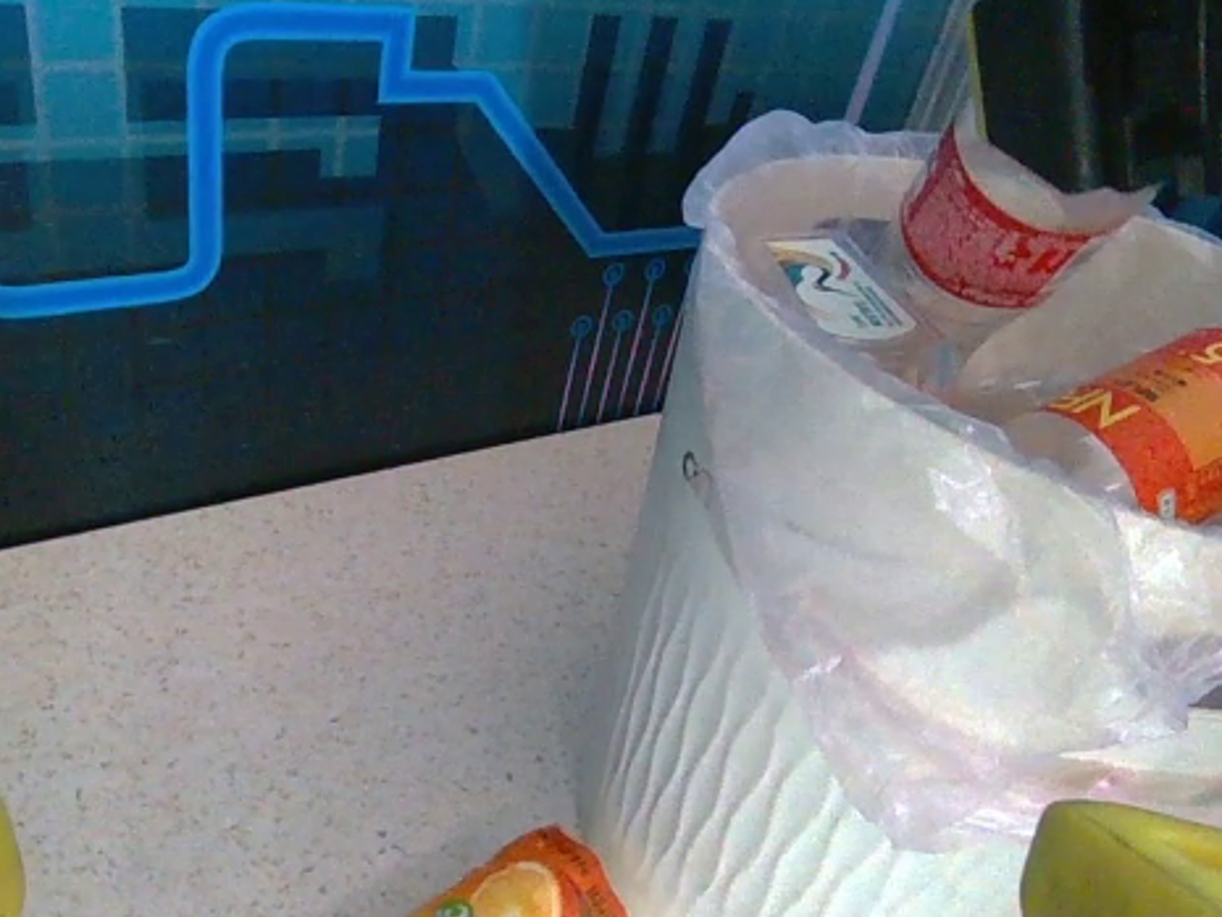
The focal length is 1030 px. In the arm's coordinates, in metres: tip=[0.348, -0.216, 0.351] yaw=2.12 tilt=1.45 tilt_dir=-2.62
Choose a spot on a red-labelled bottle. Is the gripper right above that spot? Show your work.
Red-labelled bottle: pixel (1005, 214)
Going straight down, the gripper lands: below the image
Gap right in the image ≈ 0.153 m
Gap up in the image ≈ 0.248 m
Image right, in the arm's axes = (cos(yaw), sin(yaw)) = (cos(2.12), sin(2.12)) = (-0.522, 0.853)
Image up, in the arm's axes = (-sin(yaw), cos(yaw)) = (-0.853, -0.522)
Move = gap right * image right + gap up * image up = 0.153 * (-0.522, 0.853) + 0.248 * (-0.853, -0.522) = (-0.291, 0.001) m
Goal = tip + move = (0.348, -0.216) + (-0.291, 0.001) = (0.057, -0.215) m
Distance to move = sqrt((-0.291)^2 + 0.001^2) = 0.291 m
Lined up (within 0.02 m)? 0.291 >= 0.02, so no
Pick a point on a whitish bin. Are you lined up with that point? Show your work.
Whitish bin: pixel (792, 818)
Going straight down, the gripper lands: below the image
Gap right in the image ≈ 0.123 m
Gap up in the image ≈ 0.152 m
Image right, in the arm's axes = (cos(yaw), sin(yaw)) = (cos(2.12), sin(2.12)) = (-0.522, 0.853)
Image up, in the arm's axes = (-sin(yaw), cos(yaw)) = (-0.853, -0.522)
Move = gap right * image right + gap up * image up = 0.123 * (-0.522, 0.853) + 0.152 * (-0.853, -0.522) = (-0.194, 0.026) m
Goal = tip + move = (0.348, -0.216) + (-0.194, 0.026) = (0.154, -0.190) m
Distance to move = sqrt((-0.194)^2 + 0.026^2) = 0.196 m
Lined up (within 0.02 m)? 0.196 >= 0.02, so no
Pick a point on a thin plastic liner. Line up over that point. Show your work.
Thin plastic liner: pixel (978, 637)
Going straight down, the gripper lands: below the image
Gap right in the image ≈ 0.128 m
Gap up in the image ≈ 0.126 m
Image right, in the arm's axes = (cos(yaw), sin(yaw)) = (cos(2.12), sin(2.12)) = (-0.522, 0.853)
Image up, in the arm's axes = (-sin(yaw), cos(yaw)) = (-0.853, -0.522)
Move = gap right * image right + gap up * image up = 0.128 * (-0.522, 0.853) + 0.126 * (-0.853, -0.522) = (-0.174, 0.043) m
Goal = tip + move = (0.348, -0.216) + (-0.174, 0.043) = (0.174, -0.173) m
Distance to move = sqrt((-0.174)^2 + 0.043^2) = 0.179 m
Lined up before moving (within 0.02 m)? 0.179 >= 0.02, so no
